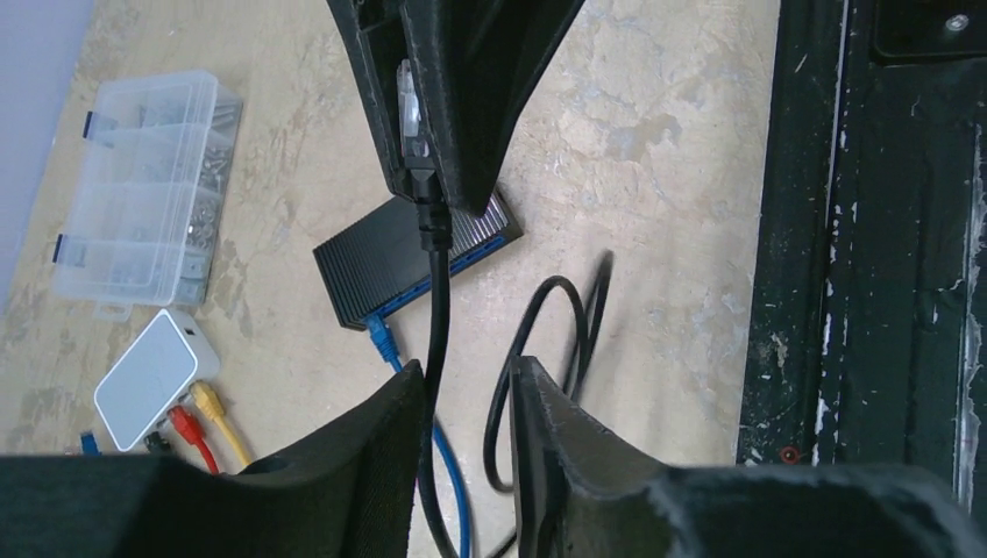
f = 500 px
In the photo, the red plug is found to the left of the gripper.
